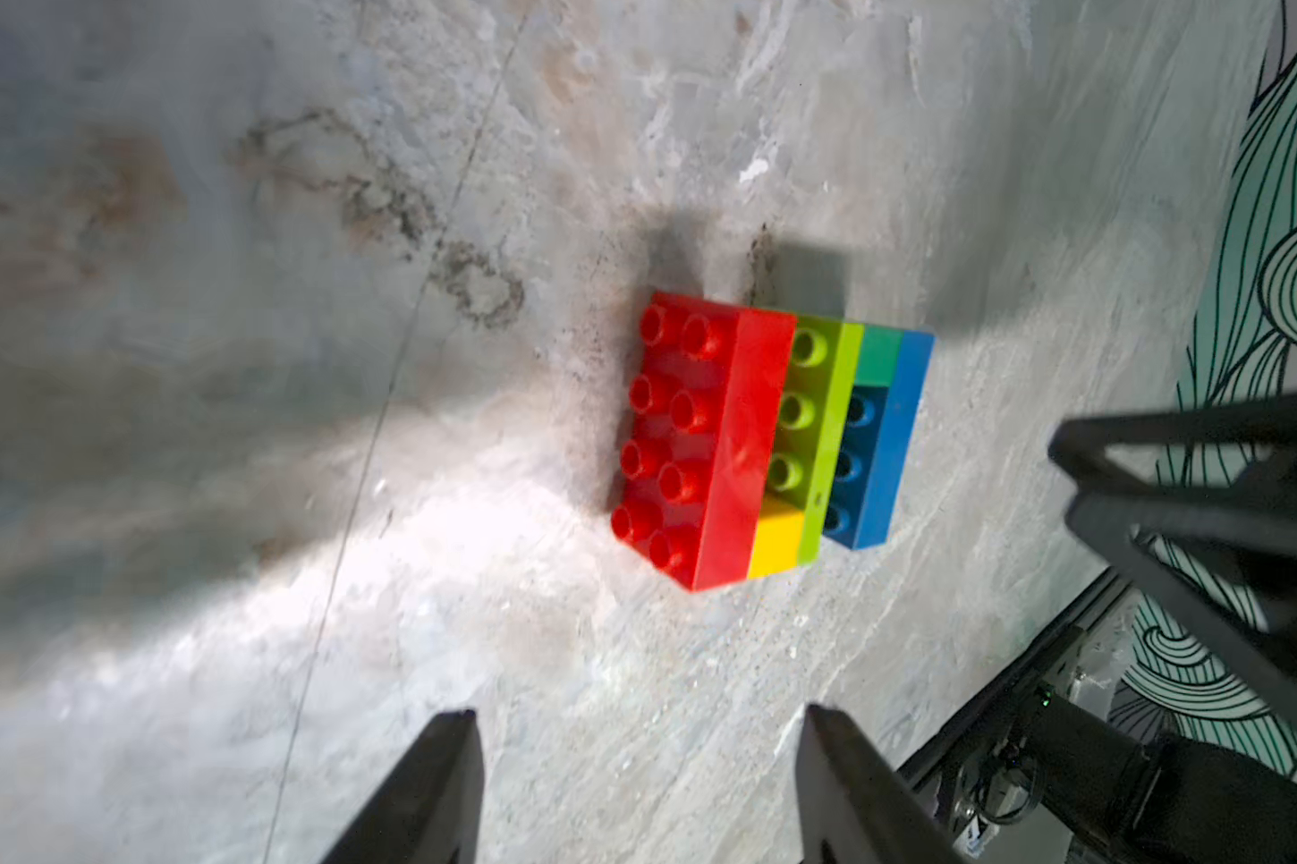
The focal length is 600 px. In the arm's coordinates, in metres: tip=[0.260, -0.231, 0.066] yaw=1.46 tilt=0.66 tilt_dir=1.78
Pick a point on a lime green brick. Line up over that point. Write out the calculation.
Lime green brick: pixel (828, 340)
Going straight down, the gripper lands at: (486, 569)
Offset right in the picture ≈ 0.082 m
Offset up in the picture ≈ 0.046 m
Picture right, in the arm's axes = (cos(yaw), sin(yaw)) = (cos(1.46), sin(1.46)) = (0.111, 0.994)
Picture up, in the arm's axes = (-sin(yaw), cos(yaw)) = (-0.994, 0.111)
Move = offset right * picture right + offset up * picture up = 0.082 * (0.111, 0.994) + 0.046 * (-0.994, 0.111) = (-0.037, 0.087) m
New position = tip + move = (0.260, -0.231) + (-0.037, 0.087) = (0.223, -0.144) m
Length of the move = sqrt((-0.037)^2 + 0.087^2) = 0.095 m
Lined up before moving (within 0.02 m)? 0.095 >= 0.02, so no
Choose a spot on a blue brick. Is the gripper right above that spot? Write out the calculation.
Blue brick: pixel (882, 407)
Going straight down, the gripper lands at: (486, 569)
Offset right in the picture ≈ 0.109 m
Offset up in the picture ≈ 0.025 m
Picture right, in the arm's axes = (cos(yaw), sin(yaw)) = (cos(1.46), sin(1.46)) = (0.111, 0.994)
Picture up, in the arm's axes = (-sin(yaw), cos(yaw)) = (-0.994, 0.111)
Move = offset right * picture right + offset up * picture up = 0.109 * (0.111, 0.994) + 0.025 * (-0.994, 0.111) = (-0.013, 0.111) m
New position = tip + move = (0.260, -0.231) + (-0.013, 0.111) = (0.247, -0.120) m
Length of the move = sqrt((-0.013)^2 + 0.111^2) = 0.112 m
Lined up (within 0.02 m)? 0.112 >= 0.02, so no
